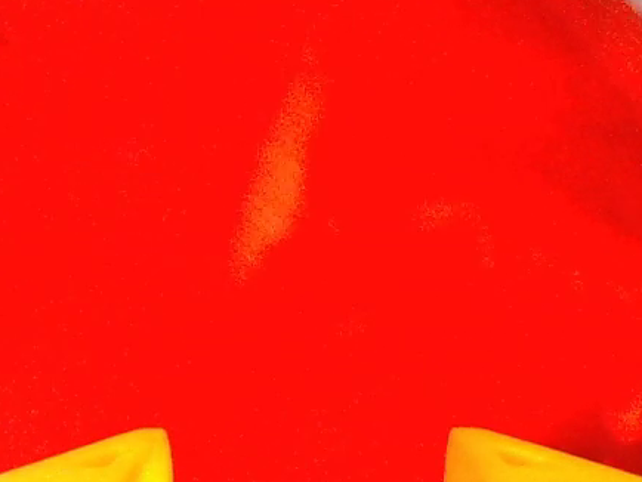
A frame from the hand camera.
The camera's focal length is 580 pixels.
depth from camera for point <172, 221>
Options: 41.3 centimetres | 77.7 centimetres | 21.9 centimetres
21.9 centimetres
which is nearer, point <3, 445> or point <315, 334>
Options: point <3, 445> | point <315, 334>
point <315, 334>
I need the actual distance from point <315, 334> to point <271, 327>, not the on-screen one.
1.7 centimetres
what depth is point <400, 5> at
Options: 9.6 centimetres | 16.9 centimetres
16.9 centimetres
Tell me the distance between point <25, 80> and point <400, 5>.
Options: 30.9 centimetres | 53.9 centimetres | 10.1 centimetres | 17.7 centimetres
17.7 centimetres
